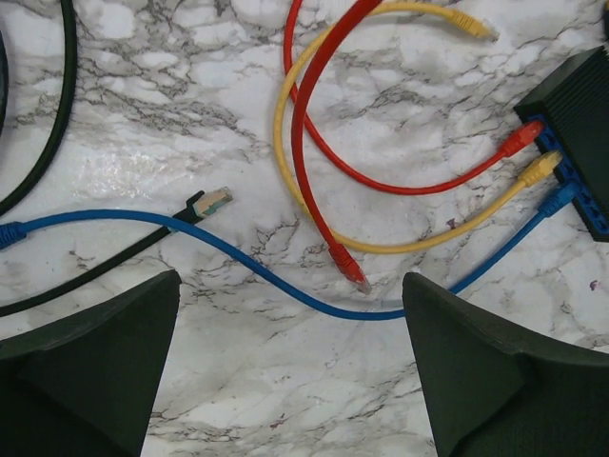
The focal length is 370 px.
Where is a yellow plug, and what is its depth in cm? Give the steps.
Position in the image: (542, 167)
Edge pixels: (524, 183), (559, 153)
Span in pixels = √((559 − 524)² + (183 − 153)²) = 46 px
Actual span ≈ 3.6 cm
Depth = focal length × actual span ÷ span in pixels = 370 × 3.6 ÷ 46 = 29.0 cm
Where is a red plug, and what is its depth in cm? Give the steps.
Position in the image: (527, 133)
Edge pixels: (499, 154), (543, 123)
Span in pixels = √((543 − 499)² + (154 − 123)²) = 54 px
Actual span ≈ 3.8 cm
Depth = focal length × actual span ÷ span in pixels = 370 × 3.8 ÷ 54 = 26.0 cm
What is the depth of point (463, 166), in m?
0.285
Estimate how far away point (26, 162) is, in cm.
22.4
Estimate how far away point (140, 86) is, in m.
0.233
